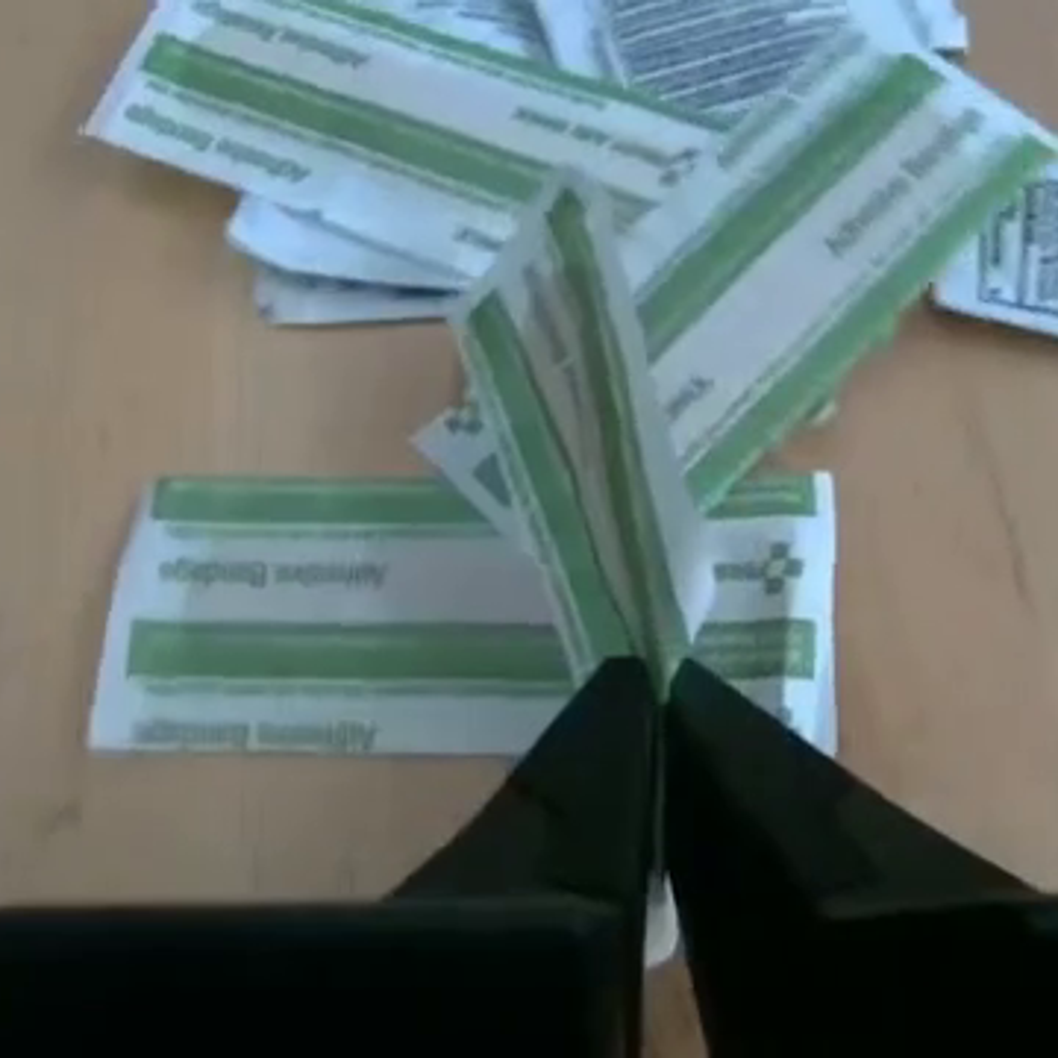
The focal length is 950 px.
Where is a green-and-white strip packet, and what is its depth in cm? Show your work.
Location: (862, 174)
Opposite edges: (712, 155), (889, 332)
Apparent span = √((889 - 712)² + (332 - 155)²) = 250 px
Physical span ≈ 3.5 cm
Depth = focal length · physical span / apparent span = 950 · 3.5 / 250 = 13.3 cm
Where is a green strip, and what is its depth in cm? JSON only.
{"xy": [803, 386], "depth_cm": 12.1}
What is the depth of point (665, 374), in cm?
12.2
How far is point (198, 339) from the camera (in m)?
0.132
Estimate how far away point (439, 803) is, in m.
0.109
